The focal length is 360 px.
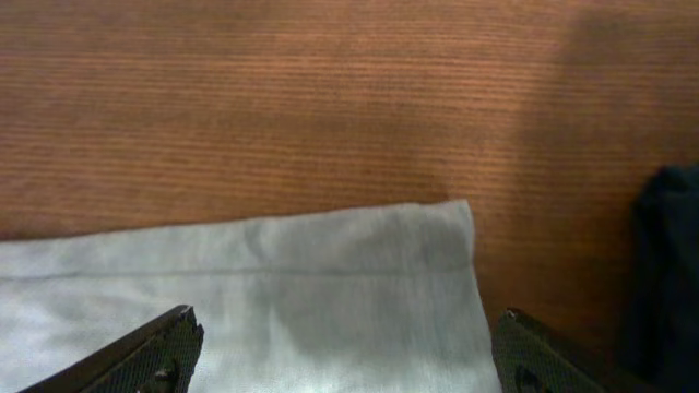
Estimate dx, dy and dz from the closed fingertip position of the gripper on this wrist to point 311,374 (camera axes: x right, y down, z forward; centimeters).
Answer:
(-1.1, 2.2, 1.8)

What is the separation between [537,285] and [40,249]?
168 mm

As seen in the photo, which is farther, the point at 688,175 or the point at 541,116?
the point at 541,116

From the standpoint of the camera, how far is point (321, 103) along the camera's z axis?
12.7 centimetres

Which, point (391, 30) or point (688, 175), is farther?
point (391, 30)

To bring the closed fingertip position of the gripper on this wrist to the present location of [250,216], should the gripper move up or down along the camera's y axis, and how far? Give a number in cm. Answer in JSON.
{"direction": "up", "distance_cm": 2.8}

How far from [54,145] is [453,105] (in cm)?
14.3

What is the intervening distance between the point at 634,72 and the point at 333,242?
4.92 inches

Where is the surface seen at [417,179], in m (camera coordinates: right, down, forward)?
(0.025, -0.006, 0.122)

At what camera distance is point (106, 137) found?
125mm

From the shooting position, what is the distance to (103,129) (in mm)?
126

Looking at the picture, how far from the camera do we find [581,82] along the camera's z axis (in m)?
0.127

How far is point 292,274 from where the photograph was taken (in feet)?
0.386

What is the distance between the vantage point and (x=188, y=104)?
127mm

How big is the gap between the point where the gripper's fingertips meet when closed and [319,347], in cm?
2.5

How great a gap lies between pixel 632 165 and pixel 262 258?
132mm

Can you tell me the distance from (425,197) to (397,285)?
31 mm

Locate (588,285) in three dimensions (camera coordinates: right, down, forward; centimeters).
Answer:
(8.0, 3.0, 11.6)

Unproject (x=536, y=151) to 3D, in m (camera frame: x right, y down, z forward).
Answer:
(0.067, -0.016, 0.124)

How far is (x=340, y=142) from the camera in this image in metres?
0.125

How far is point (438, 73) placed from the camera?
0.420 feet

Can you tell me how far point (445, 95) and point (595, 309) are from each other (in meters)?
0.088

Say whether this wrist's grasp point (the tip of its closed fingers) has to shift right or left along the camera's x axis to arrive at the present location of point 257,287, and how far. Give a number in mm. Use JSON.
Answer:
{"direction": "left", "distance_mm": 29}

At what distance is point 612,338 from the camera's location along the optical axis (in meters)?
0.113
